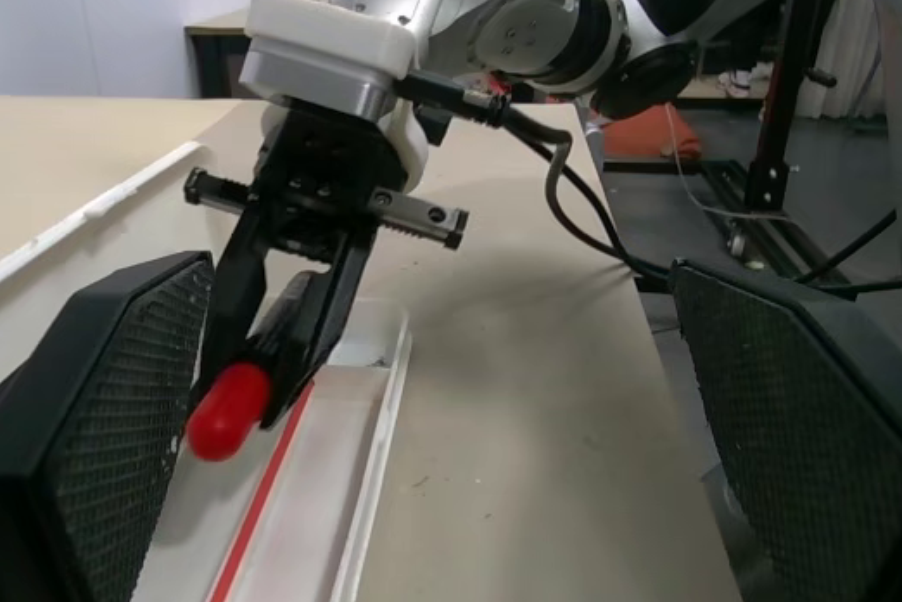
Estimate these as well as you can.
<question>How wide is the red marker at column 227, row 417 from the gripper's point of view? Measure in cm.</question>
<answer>Around 1.7 cm, I'd say.</answer>
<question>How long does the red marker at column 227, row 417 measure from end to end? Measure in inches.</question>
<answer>1.3 in or so.</answer>
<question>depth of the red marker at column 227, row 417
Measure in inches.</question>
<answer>That's 8.2 in.</answer>
